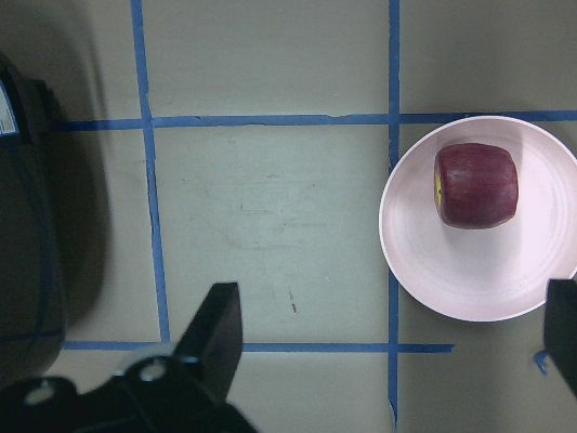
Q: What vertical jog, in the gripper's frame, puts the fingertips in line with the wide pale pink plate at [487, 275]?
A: It's 13.5 centimetres down.
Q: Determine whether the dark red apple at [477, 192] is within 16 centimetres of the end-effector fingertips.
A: No
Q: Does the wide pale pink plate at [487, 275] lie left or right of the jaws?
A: Confirmed: right.
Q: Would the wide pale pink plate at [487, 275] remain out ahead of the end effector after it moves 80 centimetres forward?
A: No
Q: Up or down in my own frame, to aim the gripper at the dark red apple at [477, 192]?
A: Shift down.
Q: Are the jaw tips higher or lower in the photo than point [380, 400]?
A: The jaw tips are higher in the photo.
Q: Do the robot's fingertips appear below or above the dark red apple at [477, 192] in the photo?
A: In the photo, the robot's fingertips are below the dark red apple at [477, 192].
